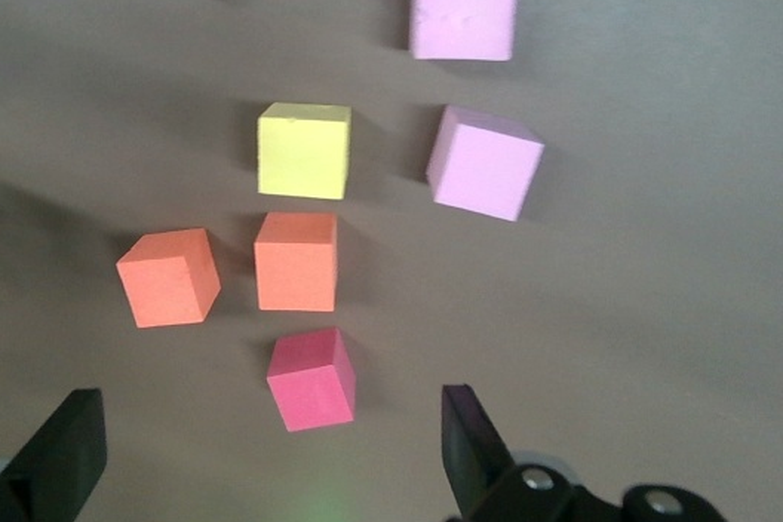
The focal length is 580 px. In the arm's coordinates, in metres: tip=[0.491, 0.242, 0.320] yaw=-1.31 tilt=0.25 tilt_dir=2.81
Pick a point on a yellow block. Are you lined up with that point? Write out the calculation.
Yellow block: pixel (303, 137)
Spot straight below the gripper: (343, 152)
Error right in the image ≈ -0.029 m
Error up in the image ≈ 0.011 m
Image right, in the arm's axes = (cos(yaw), sin(yaw)) = (cos(-1.31), sin(-1.31)) = (0.258, -0.966)
Image up, in the arm's axes = (-sin(yaw), cos(yaw)) = (0.966, 0.258)
Move = error right × image right + error up × image up = -0.029 × (0.258, -0.966) + 0.011 × (0.966, 0.258) = (0.003, 0.031) m
New position = tip + move = (0.491, 0.242) + (0.003, 0.031) = (0.494, 0.273) m
Distance to move = √(0.003² + 0.031²) = 0.031 m
Lined up (within 0.02 m)? 0.031 ≥ 0.02, so no
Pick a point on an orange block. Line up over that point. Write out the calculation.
Orange block: pixel (168, 270)
Spot straight below the gripper: (343, 152)
Error right in the image ≈ -0.140 m
Error up in the image ≈ -0.100 m
Image right, in the arm's axes = (cos(yaw), sin(yaw)) = (cos(-1.31), sin(-1.31)) = (0.258, -0.966)
Image up, in the arm's axes = (-sin(yaw), cos(yaw)) = (0.966, 0.258)
Move = error right × image right + error up × image up = -0.140 × (0.258, -0.966) + (-0.100) × (0.966, 0.258) = (-0.133, 0.109) m
New position = tip + move = (0.491, 0.242) + (-0.133, 0.109) = (0.358, 0.351) m
Distance to move = √((-0.133)² + 0.109²) = 0.172 m
Lined up before moving (within 0.02 m)? 0.172 ≥ 0.02, so no
